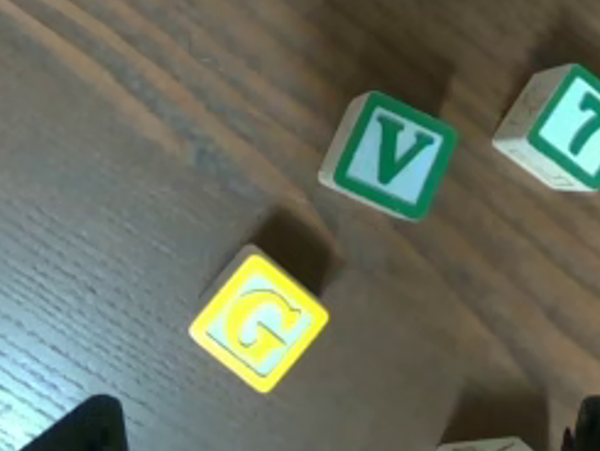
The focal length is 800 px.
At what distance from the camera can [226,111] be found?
25.7 cm

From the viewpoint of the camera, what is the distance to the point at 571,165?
240mm

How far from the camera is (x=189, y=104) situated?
0.255 metres

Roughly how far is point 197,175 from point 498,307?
0.111 m

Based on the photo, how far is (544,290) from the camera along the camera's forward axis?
27.3cm

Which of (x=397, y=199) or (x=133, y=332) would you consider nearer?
(x=397, y=199)

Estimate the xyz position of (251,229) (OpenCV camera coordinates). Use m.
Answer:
(-0.016, 0.001, 0.260)

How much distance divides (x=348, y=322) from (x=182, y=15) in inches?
4.46

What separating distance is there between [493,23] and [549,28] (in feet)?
0.067

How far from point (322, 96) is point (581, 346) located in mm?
125

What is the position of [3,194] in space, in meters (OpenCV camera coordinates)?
(-0.091, -0.010, 0.251)

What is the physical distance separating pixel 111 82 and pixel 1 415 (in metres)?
0.109

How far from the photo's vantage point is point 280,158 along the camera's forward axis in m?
0.260

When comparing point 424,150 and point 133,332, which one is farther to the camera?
point 133,332

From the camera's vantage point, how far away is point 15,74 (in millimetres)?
249

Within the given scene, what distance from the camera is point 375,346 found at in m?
0.268

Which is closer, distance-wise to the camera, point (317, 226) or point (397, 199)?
point (397, 199)

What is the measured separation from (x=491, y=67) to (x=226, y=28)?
0.090 m

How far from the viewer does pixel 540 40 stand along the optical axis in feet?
0.876

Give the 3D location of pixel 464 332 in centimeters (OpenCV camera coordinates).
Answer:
(5.6, 3.6, 27.1)

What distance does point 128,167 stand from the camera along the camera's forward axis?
25.5 centimetres
